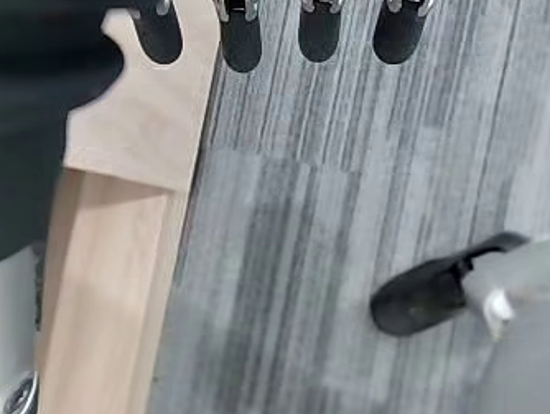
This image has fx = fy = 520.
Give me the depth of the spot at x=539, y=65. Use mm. About 606 millimeters from the camera.
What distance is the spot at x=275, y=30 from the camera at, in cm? It's 64.6 centimeters away.
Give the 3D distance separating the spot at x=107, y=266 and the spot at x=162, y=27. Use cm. The distance is about 51.3 centimeters.
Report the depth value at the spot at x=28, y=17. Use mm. About 50 millimeters.
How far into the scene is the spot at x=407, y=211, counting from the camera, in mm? 627 millimeters or so.
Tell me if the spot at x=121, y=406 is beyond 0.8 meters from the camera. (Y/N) N.
